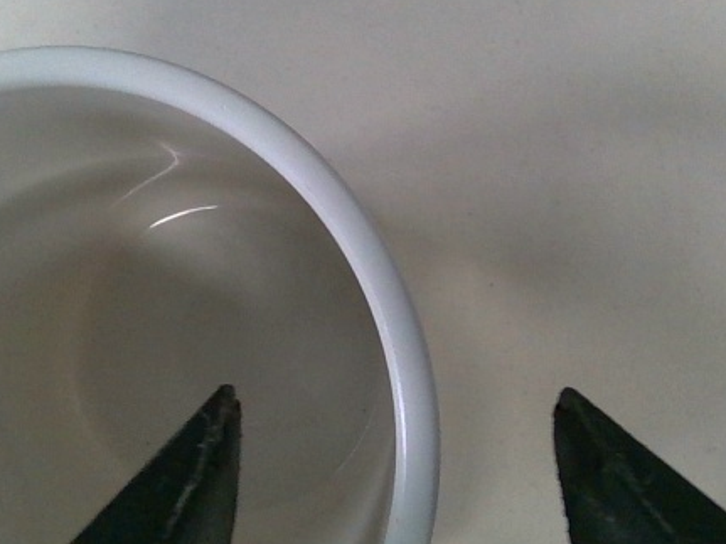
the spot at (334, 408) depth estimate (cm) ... 15.9
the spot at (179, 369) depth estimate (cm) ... 16.1
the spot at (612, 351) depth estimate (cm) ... 15.7
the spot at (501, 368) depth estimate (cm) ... 15.8
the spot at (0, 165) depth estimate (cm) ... 10.0
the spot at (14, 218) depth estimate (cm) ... 11.7
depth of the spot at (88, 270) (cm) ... 15.7
